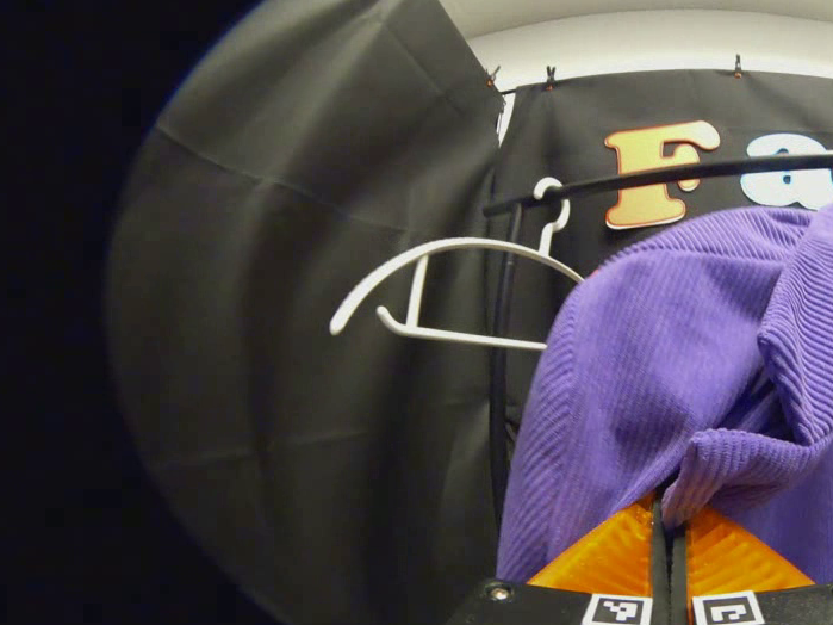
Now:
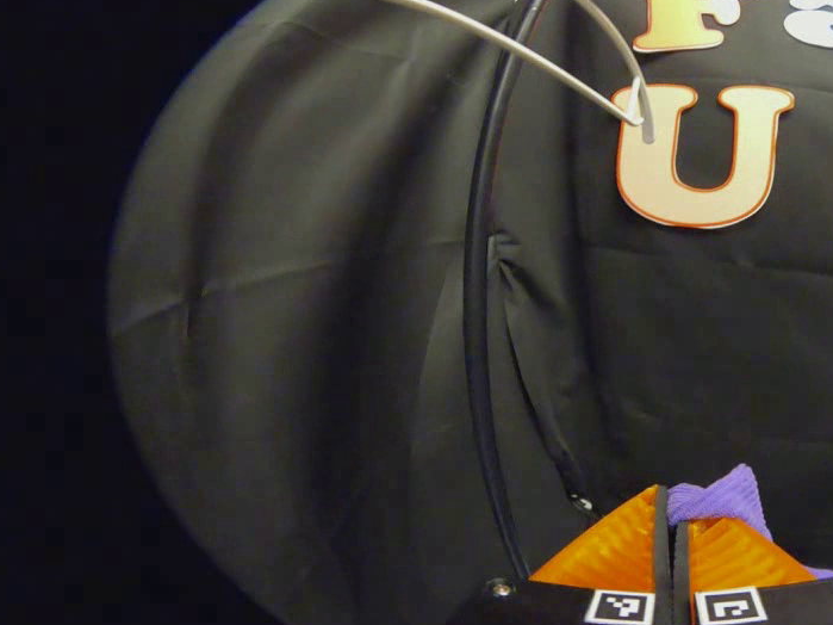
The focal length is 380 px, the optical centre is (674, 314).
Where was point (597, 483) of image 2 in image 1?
hidden
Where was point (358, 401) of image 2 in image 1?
[394, 529]
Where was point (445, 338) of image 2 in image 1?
[459, 480]
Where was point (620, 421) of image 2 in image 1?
hidden
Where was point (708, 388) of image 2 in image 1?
hidden
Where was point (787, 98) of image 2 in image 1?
hidden
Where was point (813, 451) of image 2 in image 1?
hidden
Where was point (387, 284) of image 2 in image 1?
[412, 441]
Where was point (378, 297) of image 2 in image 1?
[405, 452]
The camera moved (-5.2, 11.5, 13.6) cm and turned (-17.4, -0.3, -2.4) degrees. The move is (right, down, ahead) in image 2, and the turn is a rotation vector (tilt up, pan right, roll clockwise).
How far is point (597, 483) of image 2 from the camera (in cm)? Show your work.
Match in image 1: hidden, so can't triangulate
Depth by eye ~ 85.3 cm
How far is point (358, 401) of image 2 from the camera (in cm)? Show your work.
Match in image 1: (394, 529)
Lens distortion: too large to triangulate
Depth by eye ~ 36.6 cm
